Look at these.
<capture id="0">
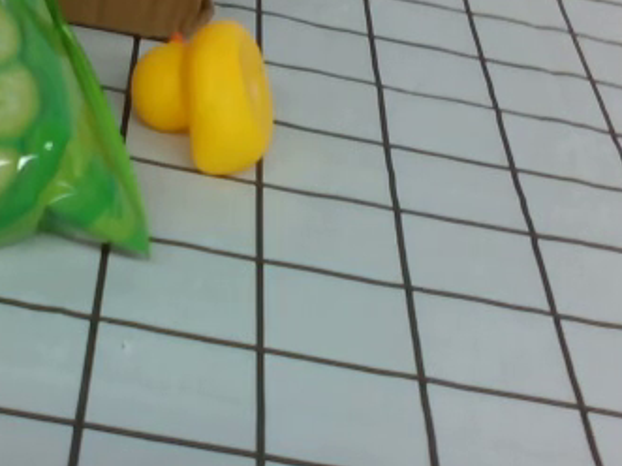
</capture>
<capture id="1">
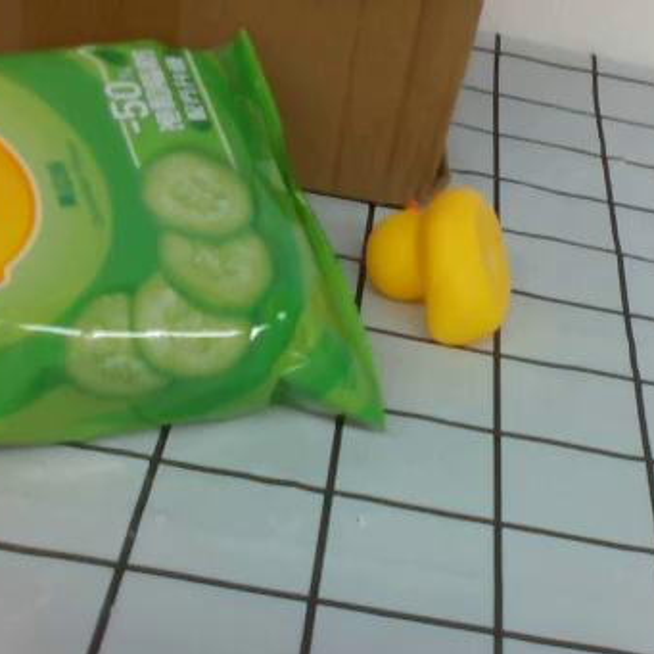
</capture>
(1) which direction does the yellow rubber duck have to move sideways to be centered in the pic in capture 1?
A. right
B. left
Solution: B. left
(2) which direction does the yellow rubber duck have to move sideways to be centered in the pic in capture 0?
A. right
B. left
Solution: A. right
